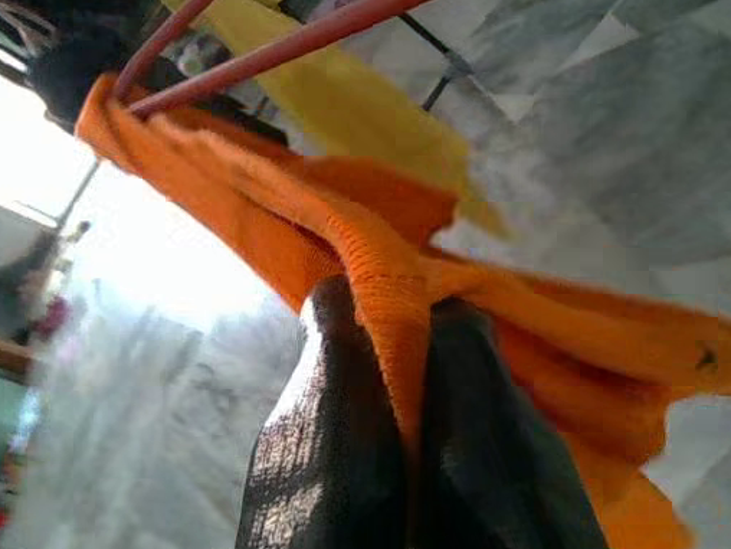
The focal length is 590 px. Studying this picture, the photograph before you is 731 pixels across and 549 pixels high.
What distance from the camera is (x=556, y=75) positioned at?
108.4cm

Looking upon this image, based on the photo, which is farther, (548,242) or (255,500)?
(548,242)

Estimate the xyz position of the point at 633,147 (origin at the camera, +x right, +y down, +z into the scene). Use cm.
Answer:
(41.8, -19.8, 91.8)

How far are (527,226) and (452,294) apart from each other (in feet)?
3.092

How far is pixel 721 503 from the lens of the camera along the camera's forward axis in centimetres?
65.3

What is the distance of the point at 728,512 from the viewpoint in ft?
2.121

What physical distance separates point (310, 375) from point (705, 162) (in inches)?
37.38

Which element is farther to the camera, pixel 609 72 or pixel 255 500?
pixel 609 72

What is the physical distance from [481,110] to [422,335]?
1.187 metres

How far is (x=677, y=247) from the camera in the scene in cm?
83.6

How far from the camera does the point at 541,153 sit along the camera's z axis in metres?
1.029

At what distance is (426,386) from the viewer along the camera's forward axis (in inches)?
2.56

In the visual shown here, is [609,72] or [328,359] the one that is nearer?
[328,359]

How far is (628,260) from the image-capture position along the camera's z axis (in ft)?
2.831

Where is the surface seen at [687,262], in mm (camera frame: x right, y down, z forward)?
(448, -16, 823)

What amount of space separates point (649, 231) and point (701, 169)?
0.374 ft

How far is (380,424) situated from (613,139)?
100.0 cm

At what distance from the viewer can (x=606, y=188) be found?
3.019 feet

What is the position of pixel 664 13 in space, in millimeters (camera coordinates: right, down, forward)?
(500, -437, 983)

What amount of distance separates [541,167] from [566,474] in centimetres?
101.6

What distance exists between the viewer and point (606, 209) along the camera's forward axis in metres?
0.907
